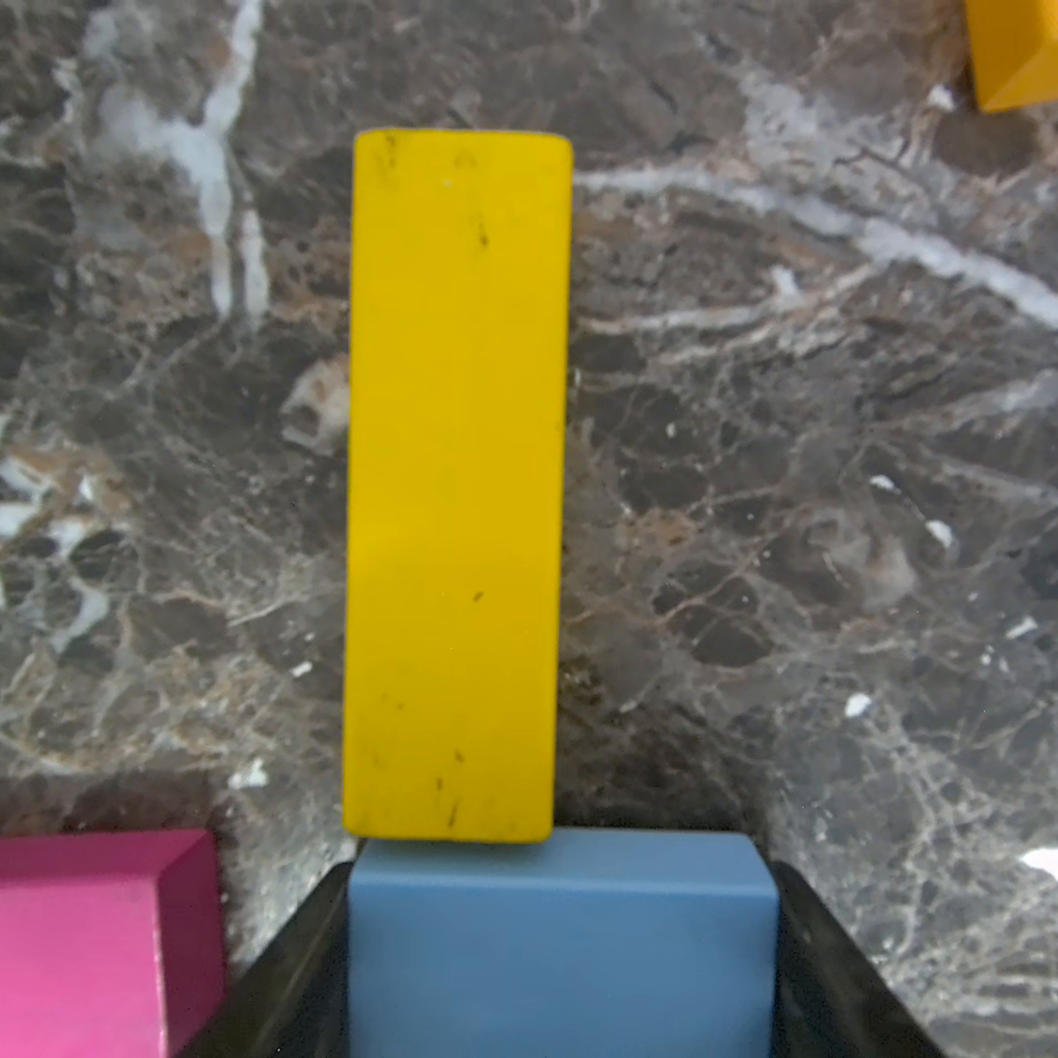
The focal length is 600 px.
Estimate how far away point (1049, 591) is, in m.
0.097
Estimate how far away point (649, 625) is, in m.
0.097
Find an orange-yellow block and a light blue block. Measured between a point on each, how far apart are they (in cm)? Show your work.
Orange-yellow block: at (462, 200), depth ≈ 8.0 cm
Light blue block: at (597, 942), depth ≈ 8.3 cm
Difference in the image plane ≈ 9.7 cm
Depth difference = 8.3 - 8.0 = 0.3 cm
Distance = √(difference in the image plane² + depth difference²) = √(9.7² + 0.3²) = 9.7 cm
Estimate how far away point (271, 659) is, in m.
0.097
